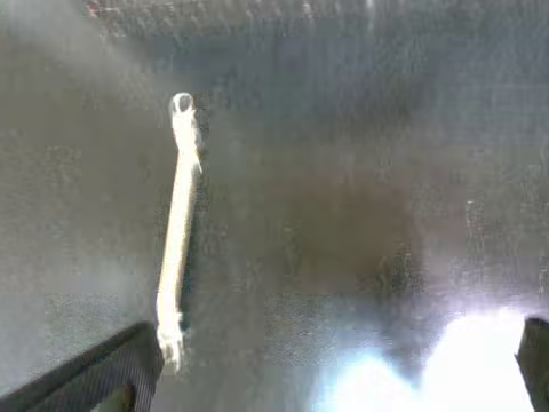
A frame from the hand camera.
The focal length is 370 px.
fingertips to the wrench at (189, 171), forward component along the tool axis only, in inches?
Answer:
about 8.6 inches
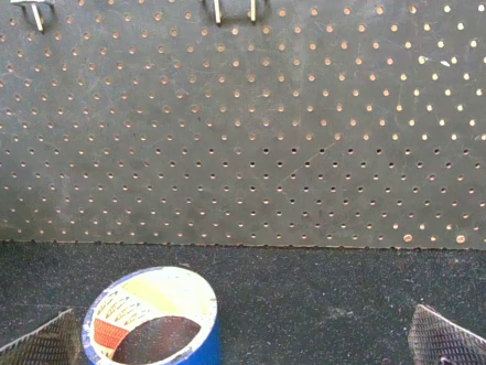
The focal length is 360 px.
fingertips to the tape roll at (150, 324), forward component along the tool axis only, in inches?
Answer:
about 5.4 inches
